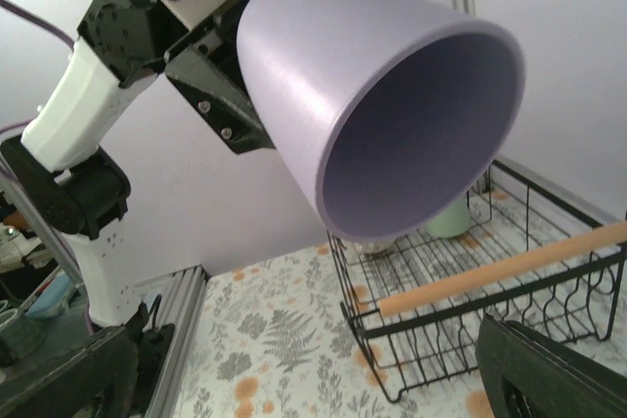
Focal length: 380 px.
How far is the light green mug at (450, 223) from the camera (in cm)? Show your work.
Actual span ≈ 8.2 cm
Endpoints: (434, 236), (469, 209)
Span in the image = √((469 − 434)² + (236 − 209)²) = 44 px
Depth = focal length × actual span / span in the image = 380 × 8.2 / 44 = 70.8 cm
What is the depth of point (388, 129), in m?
0.16
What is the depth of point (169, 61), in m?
0.21
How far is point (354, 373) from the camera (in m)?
0.54
